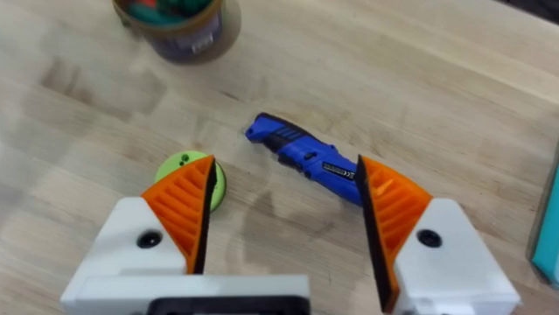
Prompt: Can you tell how far the surface at (495, 207) is from the camera, in cm? Digits only.
Response: 46.1

Prompt: How far away does the surface at (331, 106) sit from the point where this was shot, in cm? Digits only.
Response: 47.3

Prompt: Find the distance between the surface at (51, 150) and the camera. Measure in cm. Digits only.
Response: 44.3

Prompt: I want to know how far the surface at (110, 87) is from the camera. Measure in cm. Digits only.
Response: 46.1

Prompt: How far is the surface at (106, 85) from where the picture was taken, in cm? Digits only.
Response: 46.1

Prompt: Are the camera and the surface at (103, 89) more than 100 cm apart? Write 1 for yes and 0 for no.
Response: 0

Prompt: Quick one: depth of the surface at (267, 121), in cm? Digits only.
Response: 42.8

